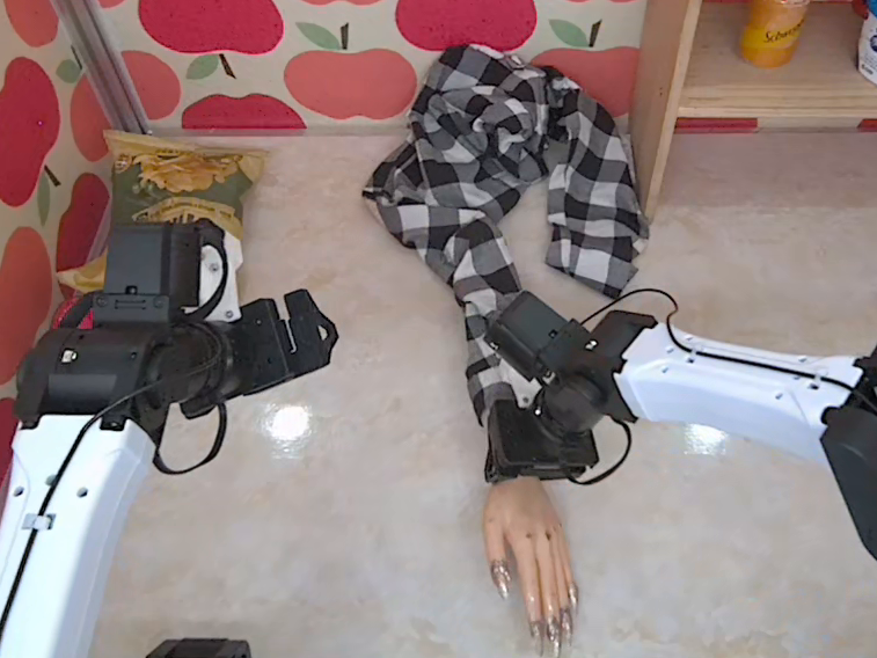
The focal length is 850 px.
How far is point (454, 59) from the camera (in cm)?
115.8
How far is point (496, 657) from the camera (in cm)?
80.3
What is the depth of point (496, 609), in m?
0.83
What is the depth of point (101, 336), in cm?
50.9
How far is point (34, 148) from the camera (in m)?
1.03
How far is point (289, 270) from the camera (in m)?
1.09
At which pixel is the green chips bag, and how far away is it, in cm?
(154, 180), 106.8 cm
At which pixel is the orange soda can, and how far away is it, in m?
(774, 17), 0.942 m
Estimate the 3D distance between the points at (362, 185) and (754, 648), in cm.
71.5
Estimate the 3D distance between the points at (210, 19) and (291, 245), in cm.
32.1
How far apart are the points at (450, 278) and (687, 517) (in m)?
0.38
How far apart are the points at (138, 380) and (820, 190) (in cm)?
96.3
